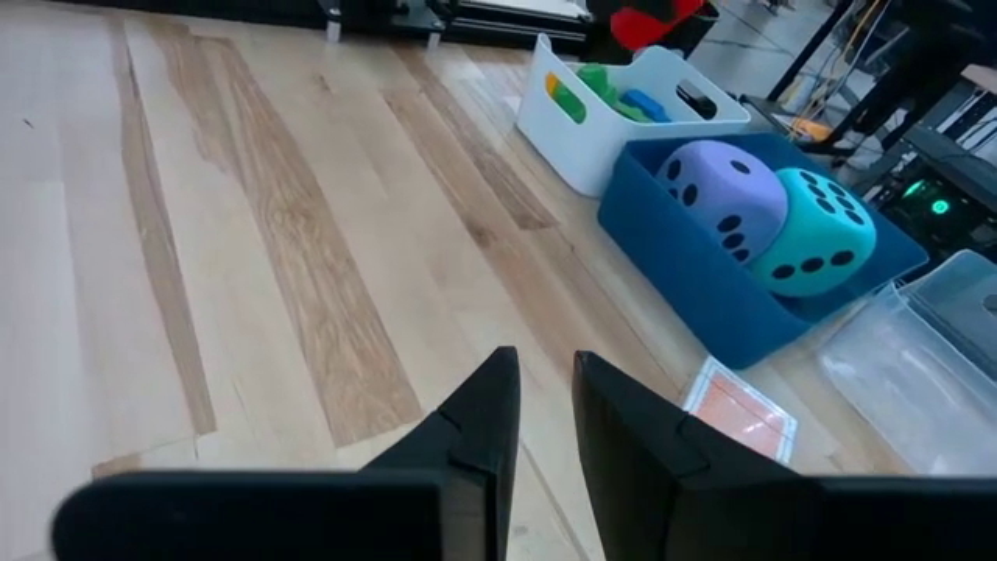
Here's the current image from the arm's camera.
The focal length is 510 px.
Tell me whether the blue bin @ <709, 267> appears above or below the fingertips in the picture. In the picture, the blue bin @ <709, 267> is above the fingertips.
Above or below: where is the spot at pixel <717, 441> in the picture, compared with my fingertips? In the picture, the spot at pixel <717, 441> is below the fingertips.
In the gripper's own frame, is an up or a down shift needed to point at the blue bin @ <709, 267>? Move down.
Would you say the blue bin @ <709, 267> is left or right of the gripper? Right, judging by the image.
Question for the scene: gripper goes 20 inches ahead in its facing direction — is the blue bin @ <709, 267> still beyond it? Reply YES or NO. NO
